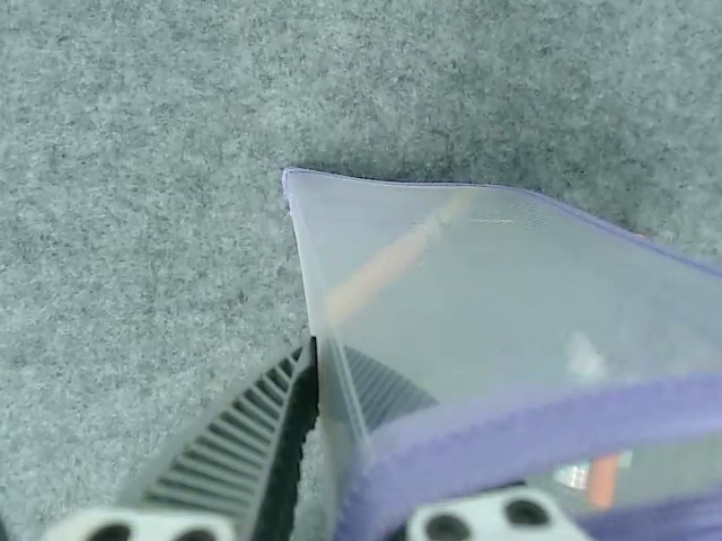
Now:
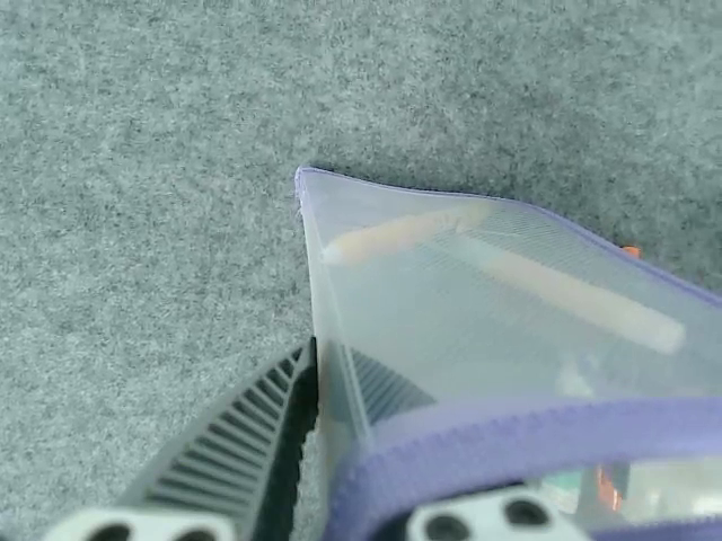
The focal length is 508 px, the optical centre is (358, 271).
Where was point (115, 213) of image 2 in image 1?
[52, 242]
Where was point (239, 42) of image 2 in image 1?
[154, 51]
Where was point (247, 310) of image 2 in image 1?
[198, 323]
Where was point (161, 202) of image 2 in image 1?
[97, 225]
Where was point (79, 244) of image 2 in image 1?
[20, 277]
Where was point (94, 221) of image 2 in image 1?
[31, 253]
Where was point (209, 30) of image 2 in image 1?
[121, 43]
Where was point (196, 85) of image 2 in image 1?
[116, 101]
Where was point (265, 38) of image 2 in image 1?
[180, 45]
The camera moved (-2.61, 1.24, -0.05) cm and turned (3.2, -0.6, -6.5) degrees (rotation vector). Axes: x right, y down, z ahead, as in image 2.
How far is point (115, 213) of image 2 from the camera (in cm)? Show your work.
Match in image 1: (52, 242)
Lens distortion: small
Corrected for the turn = (52, 242) rotated by (-3.2, 0.6, 6.5) degrees = (64, 237)
Disparity in x = 64 − 115 = -51 px
Pixels from centre = 64 − 358 = -294 px
Depth = (focal length × move right − pixels from centre × move ahead) ÷ disparity = (508 × (-2.61) − (-294) × (-0.05)) ÷ (-51) = (-1325.88 − 14.7) ÷ (-51) = -1340.58 ÷ (-51) = 26.3 cm
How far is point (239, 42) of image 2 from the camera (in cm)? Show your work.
Match in image 1: (154, 51)
Lens distortion: small
Corrected for the turn = (154, 51) rotated by (-3.2, 0.6, 6.5) degrees = (189, 64)
Disparity in x = 189 − 239 = -50 px
Pixels from centre = 189 − 358 = -169 px
Depth = (focal length × move right − pixels from centre × move ahead) ÷ disparity = (508 × (-2.61) − (-169) × (-0.05)) ÷ (-50) = (-1325.88 − 8.45) ÷ (-50) = -1334.33 ÷ (-50) = 26.7 cm
